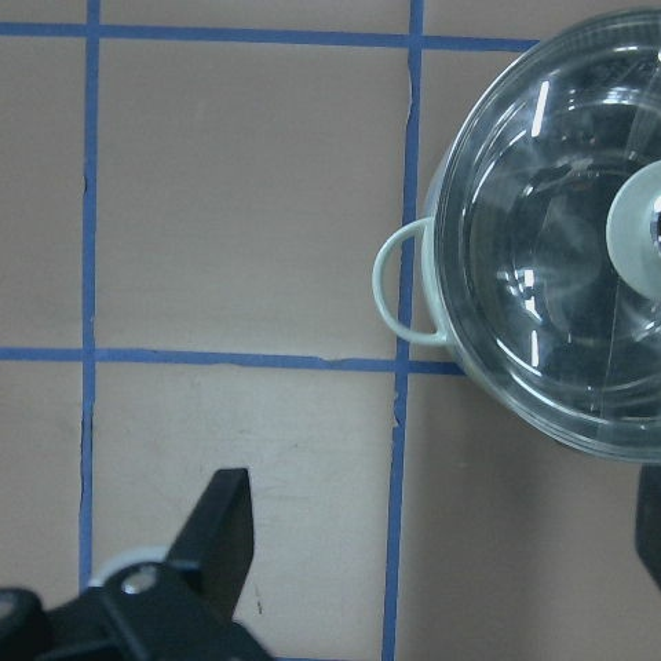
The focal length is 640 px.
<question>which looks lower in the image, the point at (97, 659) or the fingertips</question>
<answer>The point at (97, 659) is lower in the image.</answer>
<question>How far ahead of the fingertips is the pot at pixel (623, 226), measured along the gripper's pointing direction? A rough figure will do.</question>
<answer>Something like 17 cm.</answer>
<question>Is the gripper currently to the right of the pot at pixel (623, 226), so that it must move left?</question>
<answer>no</answer>
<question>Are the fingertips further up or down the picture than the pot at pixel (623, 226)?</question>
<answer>The fingertips are further down in the picture.</answer>
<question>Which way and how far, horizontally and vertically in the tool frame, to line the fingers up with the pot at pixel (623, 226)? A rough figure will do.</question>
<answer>It's 9 cm right and 5 cm up.</answer>
